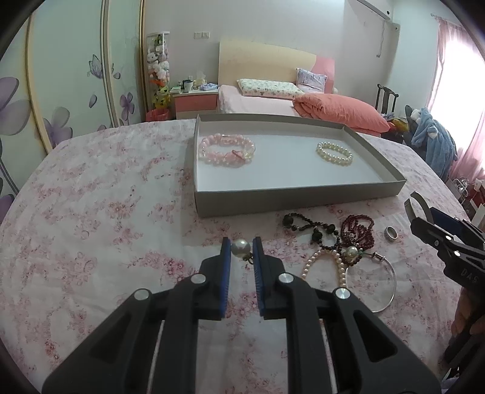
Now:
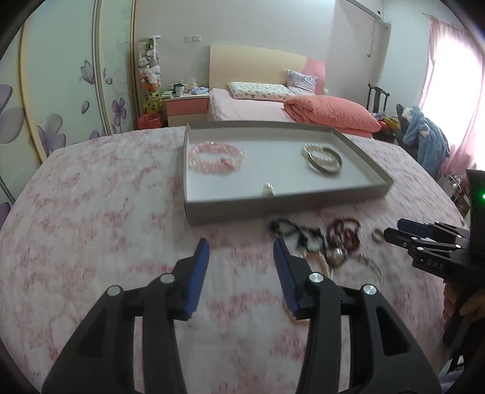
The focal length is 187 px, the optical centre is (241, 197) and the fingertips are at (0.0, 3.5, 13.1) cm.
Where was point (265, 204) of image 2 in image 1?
[278, 197]
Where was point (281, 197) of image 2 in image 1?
[294, 191]
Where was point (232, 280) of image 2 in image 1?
[243, 277]
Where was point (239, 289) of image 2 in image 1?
[250, 286]
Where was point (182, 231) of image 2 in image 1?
[190, 223]
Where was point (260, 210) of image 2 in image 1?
[272, 204]
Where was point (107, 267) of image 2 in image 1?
[109, 259]
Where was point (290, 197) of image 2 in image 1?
[303, 191]
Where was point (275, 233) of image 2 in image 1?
[289, 228]
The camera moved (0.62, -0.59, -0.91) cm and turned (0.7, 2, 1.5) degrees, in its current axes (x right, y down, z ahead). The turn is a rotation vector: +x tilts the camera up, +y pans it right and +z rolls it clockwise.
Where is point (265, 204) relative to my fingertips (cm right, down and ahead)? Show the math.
In image 1: (278, 197)
Lens distortion: small
Without the rotation = (278, 197) rotated by (-0.7, -2, -1.5) degrees = (271, 198)
Shift in x = 271 - 265 = 6 px, too small to triangulate
Depth ~ 19.0 cm
Right of the camera = (x - centre x) * depth / focal length = (265 - 241) * 19.0 / 187 = 2.4 cm
Down from the camera = (y - centre y) * depth / focal length = (204 - 197) * 19.0 / 187 = 0.7 cm
From the fingertips = (right, down, depth) - fingertips = (2.4, 0.7, 19.0) - (0.0, 3.5, 13.1) = (2.4, -2.8, 5.9) cm
Would the fingertips close on that exact spot? no
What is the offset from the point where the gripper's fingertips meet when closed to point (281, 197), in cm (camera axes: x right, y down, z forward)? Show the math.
In image 1: (294, 191)
Lens distortion: small
Without the rotation = (294, 191) rotated by (-0.7, -2, -1.5) degrees = (287, 192)
Shift in x = 287 - 281 = 6 px, too small to triangulate
Depth ~ 18.7 cm
Right of the camera = (x - centre x) * depth / focal length = (281 - 241) * 18.7 / 187 = 4.0 cm
Down from the camera = (y - centre y) * depth / focal length = (197 - 197) * 18.7 / 187 = 0.0 cm
From the fingertips = (right, down, depth) - fingertips = (4.0, 0.0, 18.7) - (0.0, 3.5, 13.1) = (4.0, -3.5, 5.6) cm
Would the fingertips close on that exact spot? no
